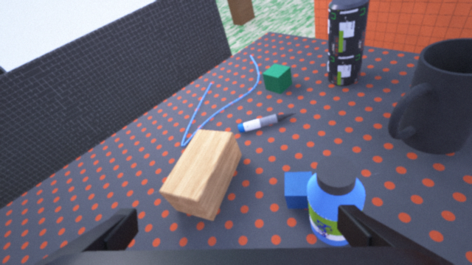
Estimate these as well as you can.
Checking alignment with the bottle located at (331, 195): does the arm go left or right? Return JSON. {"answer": "right"}
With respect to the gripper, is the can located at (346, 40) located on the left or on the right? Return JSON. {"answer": "right"}
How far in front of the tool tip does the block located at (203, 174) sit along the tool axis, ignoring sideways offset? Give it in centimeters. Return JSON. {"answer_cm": 14.9}
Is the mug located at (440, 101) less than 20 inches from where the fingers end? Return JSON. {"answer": true}
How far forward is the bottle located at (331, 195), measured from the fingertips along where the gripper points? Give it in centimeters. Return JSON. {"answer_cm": 5.6}
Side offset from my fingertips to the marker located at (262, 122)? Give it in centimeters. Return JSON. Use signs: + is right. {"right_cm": 4.4}
